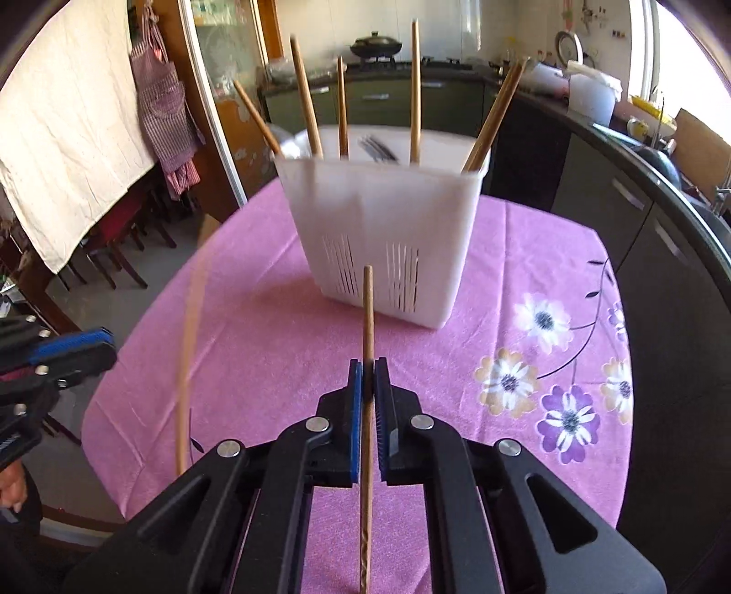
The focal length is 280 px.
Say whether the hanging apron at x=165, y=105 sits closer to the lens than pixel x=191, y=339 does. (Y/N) N
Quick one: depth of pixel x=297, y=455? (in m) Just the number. 0.066
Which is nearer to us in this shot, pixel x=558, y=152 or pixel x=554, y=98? pixel x=558, y=152
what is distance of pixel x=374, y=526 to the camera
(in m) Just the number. 0.154
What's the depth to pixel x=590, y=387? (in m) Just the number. 0.193
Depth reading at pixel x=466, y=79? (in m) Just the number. 1.132
